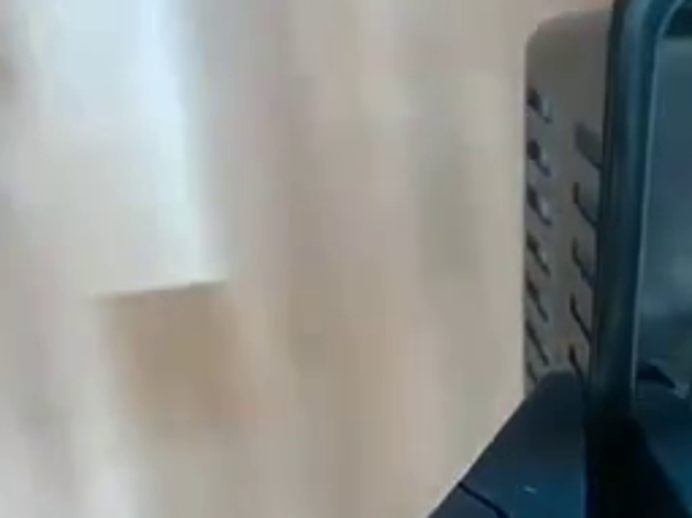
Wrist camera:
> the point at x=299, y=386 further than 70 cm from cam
No.
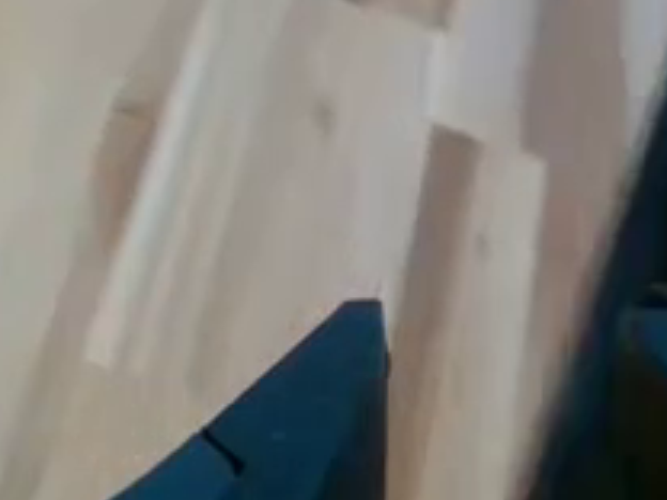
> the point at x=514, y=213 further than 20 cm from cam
Yes.
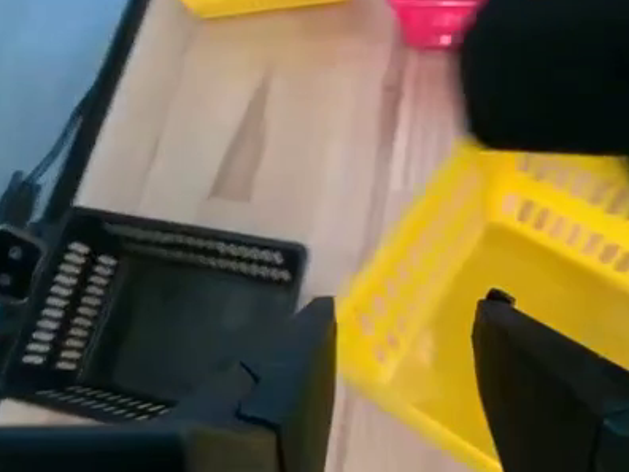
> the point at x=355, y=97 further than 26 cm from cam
Yes.
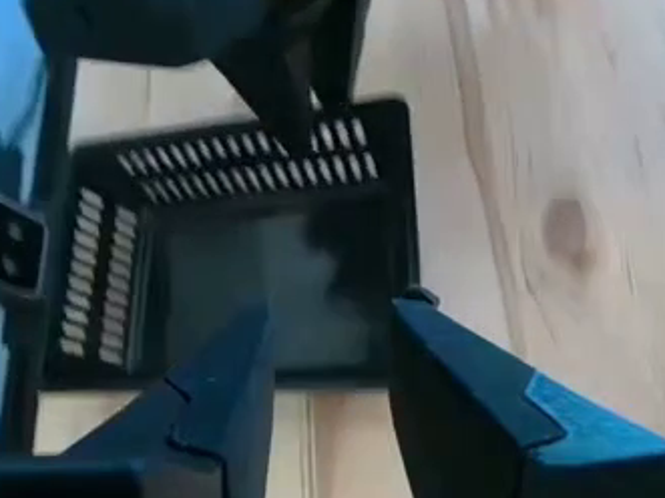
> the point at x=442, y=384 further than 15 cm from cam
No.
